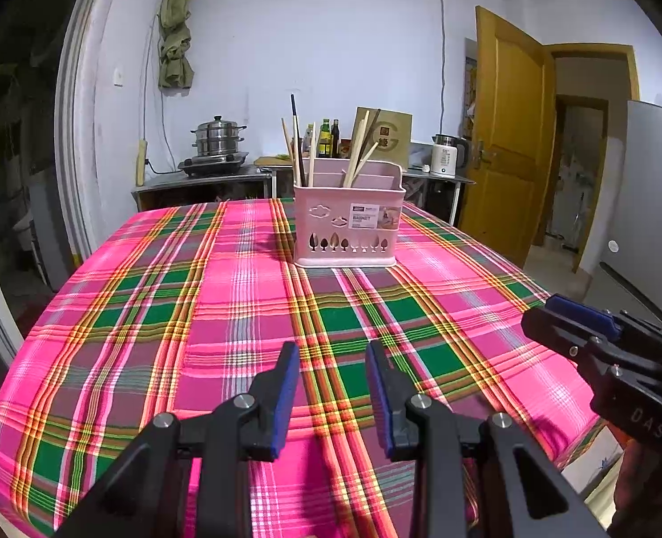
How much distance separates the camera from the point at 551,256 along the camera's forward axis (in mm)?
2522

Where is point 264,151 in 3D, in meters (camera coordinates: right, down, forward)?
(-0.412, -0.741, 1.573)

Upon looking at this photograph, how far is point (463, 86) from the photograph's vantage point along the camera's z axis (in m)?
1.49

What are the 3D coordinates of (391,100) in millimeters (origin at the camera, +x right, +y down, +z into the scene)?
(397, -1111, 1524)

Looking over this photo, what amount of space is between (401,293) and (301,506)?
258mm

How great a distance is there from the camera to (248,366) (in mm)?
214

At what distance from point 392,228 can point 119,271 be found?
419 mm

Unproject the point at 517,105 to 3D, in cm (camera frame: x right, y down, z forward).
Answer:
(121.8, -109.0, 124.3)

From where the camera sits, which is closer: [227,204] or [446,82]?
[227,204]

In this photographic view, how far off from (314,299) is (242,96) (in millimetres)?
1632

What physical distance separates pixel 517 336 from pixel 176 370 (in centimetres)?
35.3

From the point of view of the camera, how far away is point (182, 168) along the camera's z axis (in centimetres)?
113.4

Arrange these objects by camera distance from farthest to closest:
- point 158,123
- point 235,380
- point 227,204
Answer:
point 158,123 → point 227,204 → point 235,380

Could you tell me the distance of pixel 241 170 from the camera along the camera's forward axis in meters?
1.27

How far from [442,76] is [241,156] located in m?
1.48

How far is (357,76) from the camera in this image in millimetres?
1426

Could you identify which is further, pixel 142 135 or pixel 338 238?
pixel 142 135

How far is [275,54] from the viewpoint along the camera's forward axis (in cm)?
128.6

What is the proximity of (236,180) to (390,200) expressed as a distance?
1040 millimetres

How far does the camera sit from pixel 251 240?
0.45 m

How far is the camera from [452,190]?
4.762 feet

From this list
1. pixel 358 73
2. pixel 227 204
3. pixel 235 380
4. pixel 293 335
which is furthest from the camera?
pixel 358 73

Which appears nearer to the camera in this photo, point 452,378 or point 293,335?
point 452,378
